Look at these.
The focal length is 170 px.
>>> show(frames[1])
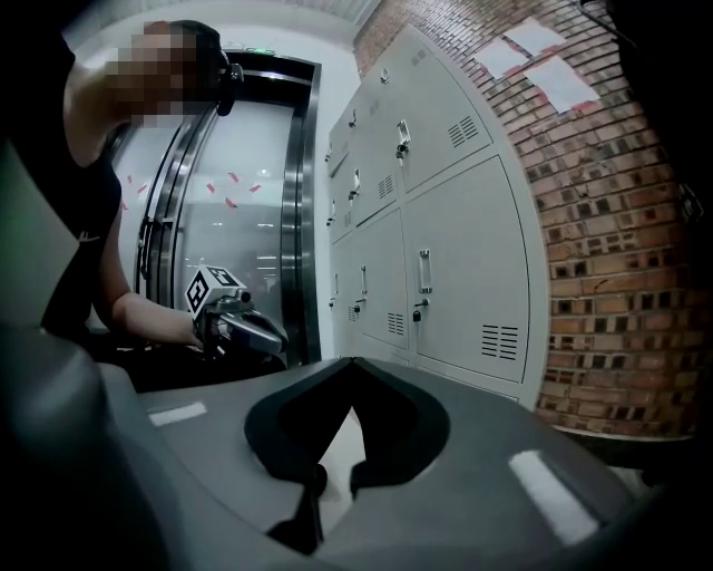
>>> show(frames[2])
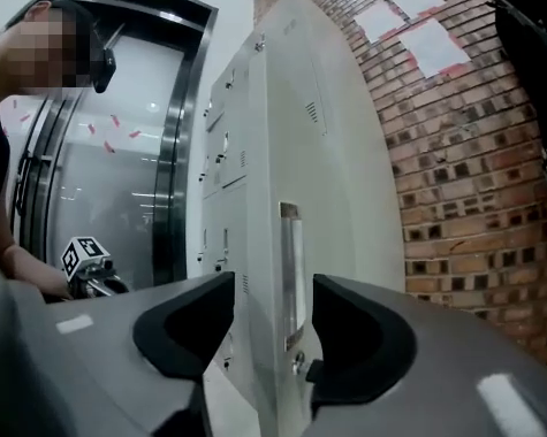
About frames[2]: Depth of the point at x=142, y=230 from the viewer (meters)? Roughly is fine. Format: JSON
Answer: {"answer_m": 0.93}
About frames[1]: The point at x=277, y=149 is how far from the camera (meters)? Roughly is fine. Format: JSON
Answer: {"answer_m": 1.03}
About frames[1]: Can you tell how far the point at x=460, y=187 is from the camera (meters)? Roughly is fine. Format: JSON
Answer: {"answer_m": 0.30}
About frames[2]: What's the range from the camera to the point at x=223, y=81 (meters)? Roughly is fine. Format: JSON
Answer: {"answer_m": 0.84}
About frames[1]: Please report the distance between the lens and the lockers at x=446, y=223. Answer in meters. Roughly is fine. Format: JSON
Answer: {"answer_m": 0.34}
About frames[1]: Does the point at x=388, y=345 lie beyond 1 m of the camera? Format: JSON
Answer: {"answer": false}
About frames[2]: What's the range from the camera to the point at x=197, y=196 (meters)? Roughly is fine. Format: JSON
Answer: {"answer_m": 0.97}
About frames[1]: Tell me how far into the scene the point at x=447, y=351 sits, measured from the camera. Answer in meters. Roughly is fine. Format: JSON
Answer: {"answer_m": 0.35}
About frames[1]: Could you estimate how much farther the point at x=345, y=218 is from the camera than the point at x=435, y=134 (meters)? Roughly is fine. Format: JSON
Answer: {"answer_m": 0.44}
